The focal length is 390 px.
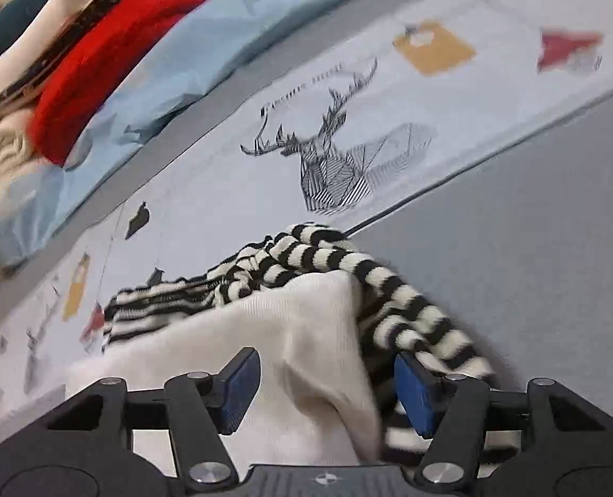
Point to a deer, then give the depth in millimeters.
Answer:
(331, 160), 349 millimeters

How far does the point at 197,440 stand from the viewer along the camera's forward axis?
66 mm

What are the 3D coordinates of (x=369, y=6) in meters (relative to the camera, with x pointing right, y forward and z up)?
(0.087, 0.500, 0.359)

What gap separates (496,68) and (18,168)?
112.5 centimetres

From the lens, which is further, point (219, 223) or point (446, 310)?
point (219, 223)

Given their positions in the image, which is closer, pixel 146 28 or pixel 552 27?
pixel 552 27

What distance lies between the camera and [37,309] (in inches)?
26.79

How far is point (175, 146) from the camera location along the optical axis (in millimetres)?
623

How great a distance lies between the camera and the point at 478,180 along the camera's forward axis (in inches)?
9.63

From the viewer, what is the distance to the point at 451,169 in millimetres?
263

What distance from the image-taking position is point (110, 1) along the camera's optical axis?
2.348ft

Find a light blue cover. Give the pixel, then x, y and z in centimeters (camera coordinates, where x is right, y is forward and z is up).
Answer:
(203, 43), at (-19.4, 64.9, 38.2)

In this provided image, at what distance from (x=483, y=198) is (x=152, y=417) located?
226 mm

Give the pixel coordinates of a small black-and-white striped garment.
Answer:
(368, 274)

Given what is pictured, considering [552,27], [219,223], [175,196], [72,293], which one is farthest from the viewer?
[72,293]

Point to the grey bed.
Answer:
[595,255]

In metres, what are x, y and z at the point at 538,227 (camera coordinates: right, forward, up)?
(0.135, 0.202, 0.014)

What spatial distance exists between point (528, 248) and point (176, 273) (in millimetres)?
336

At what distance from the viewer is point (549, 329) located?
0.561ft

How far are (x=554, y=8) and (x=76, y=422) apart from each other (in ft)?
1.517

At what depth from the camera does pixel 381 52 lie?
0.405 meters
